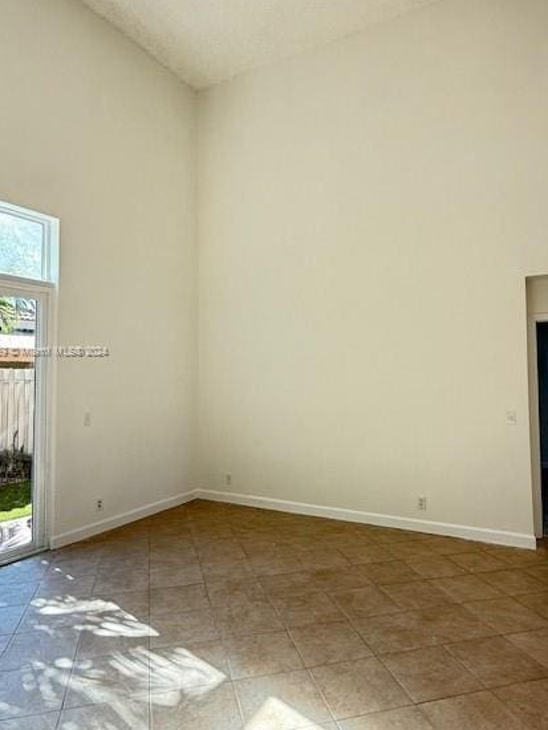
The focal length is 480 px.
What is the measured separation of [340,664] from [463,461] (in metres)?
2.41

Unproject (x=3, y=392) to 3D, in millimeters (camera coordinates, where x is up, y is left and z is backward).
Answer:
(-223, 2239, -3989)

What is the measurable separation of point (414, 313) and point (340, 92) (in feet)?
8.24

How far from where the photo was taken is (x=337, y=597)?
3.29 meters

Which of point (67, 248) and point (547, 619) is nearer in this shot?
point (547, 619)

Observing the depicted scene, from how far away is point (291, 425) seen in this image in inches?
207

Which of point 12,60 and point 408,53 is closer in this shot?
point 12,60

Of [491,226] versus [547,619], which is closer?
[547,619]

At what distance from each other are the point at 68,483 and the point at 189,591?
164 centimetres

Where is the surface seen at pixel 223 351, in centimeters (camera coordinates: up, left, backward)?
(17, 60, -570)

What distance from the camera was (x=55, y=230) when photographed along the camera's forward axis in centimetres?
422

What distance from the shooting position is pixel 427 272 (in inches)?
179

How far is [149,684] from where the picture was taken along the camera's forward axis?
94.1 inches

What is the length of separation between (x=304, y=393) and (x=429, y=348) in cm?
139

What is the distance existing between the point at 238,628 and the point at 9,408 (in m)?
2.59

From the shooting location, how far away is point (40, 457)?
417 centimetres

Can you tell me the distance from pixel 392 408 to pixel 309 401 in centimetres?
89

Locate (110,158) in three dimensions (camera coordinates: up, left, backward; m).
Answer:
(2.04, 1.61, -4.71)

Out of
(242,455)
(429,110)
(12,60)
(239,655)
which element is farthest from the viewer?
(242,455)

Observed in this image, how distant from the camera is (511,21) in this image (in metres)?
4.21

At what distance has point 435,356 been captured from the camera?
4517mm

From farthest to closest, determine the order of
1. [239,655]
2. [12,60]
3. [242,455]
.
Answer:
[242,455], [12,60], [239,655]

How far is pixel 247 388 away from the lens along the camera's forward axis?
18.2 feet
